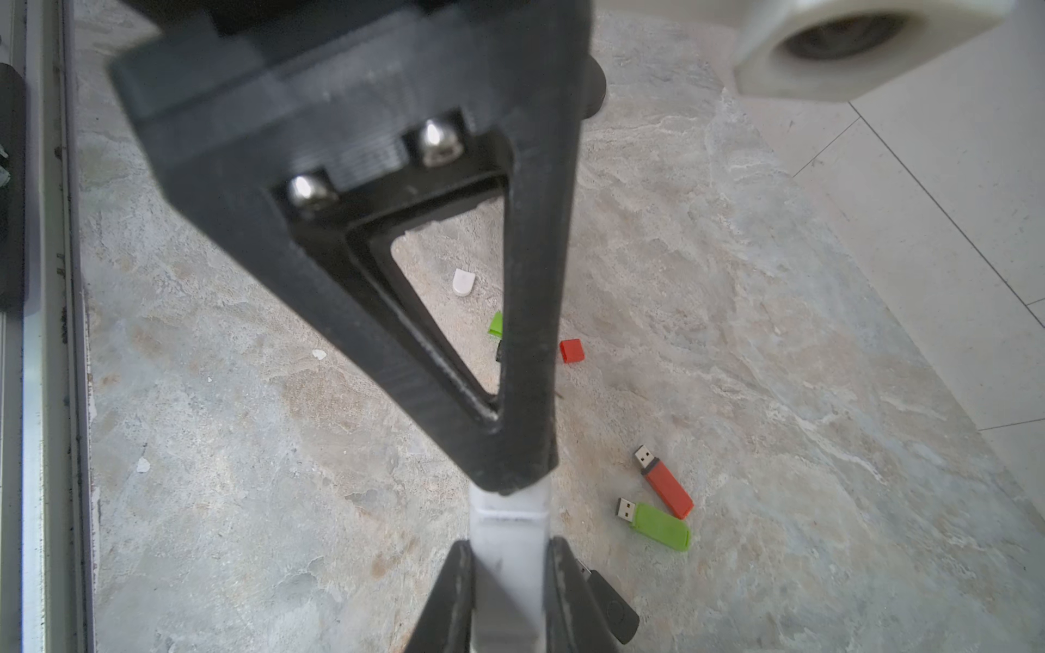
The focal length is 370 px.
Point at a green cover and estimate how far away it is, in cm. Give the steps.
Position in the image: (655, 522)
Edge pixels: (634, 514), (690, 540)
Apparent size = √((690 - 634)² + (540 - 514)²) = 62 px
True size ≈ 4.5 cm
Distance = focal length · true size / apparent size = 370 · 4.5 / 62 = 26.9 cm
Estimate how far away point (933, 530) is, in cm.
32.0
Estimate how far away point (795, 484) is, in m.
0.308
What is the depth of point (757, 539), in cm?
28.3
